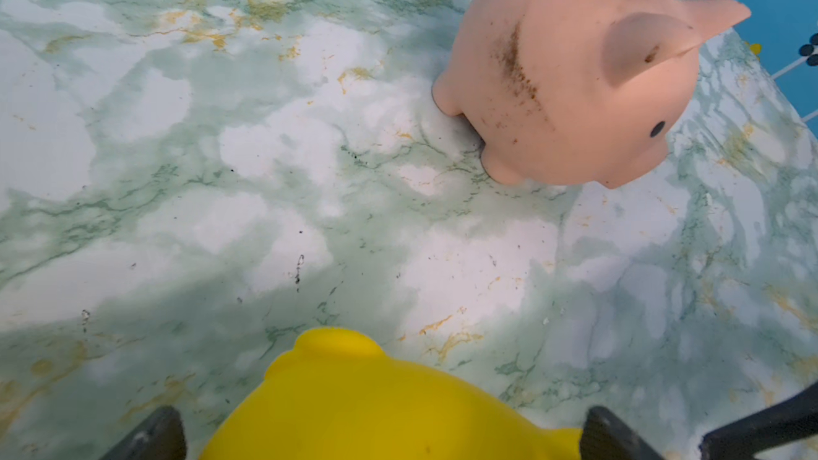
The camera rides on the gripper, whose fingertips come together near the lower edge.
What lateral and vertical jog brings the TCP onto the line toward the pale pink piggy bank? Reply in plain English.
0.082 m right and 0.055 m up in the gripper's own frame.

Give the along-axis distance from the fingertip plane to the pale pink piggy bank. Tell me briefly.
0.112 m from the fingertips.

